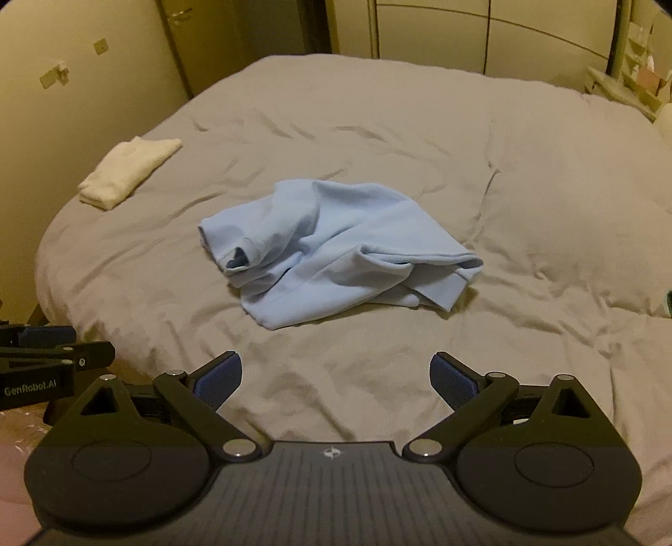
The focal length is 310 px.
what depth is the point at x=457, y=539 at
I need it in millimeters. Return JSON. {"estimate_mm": 33}
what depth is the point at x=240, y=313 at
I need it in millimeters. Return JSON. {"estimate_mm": 453}
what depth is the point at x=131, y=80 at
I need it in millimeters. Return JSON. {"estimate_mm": 1267}
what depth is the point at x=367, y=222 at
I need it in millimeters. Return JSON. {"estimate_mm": 505}
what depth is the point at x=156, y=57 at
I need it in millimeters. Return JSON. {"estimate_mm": 1299}
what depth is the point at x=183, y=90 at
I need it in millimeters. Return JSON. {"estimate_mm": 1607}
